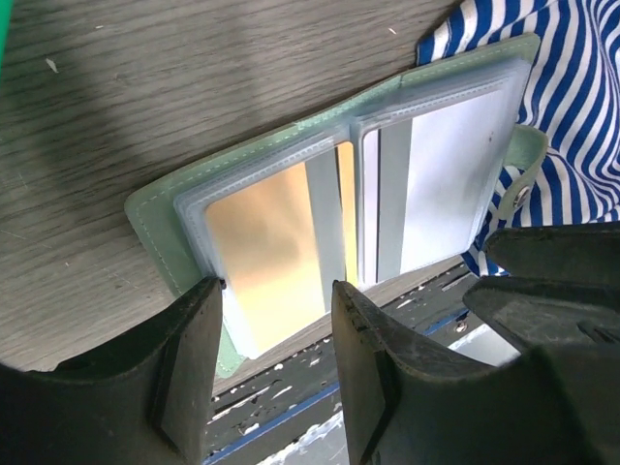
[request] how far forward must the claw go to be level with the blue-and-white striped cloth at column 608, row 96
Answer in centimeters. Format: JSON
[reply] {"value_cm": 8.6}
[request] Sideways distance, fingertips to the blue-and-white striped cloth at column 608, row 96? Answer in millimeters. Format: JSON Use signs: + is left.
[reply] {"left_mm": -150}
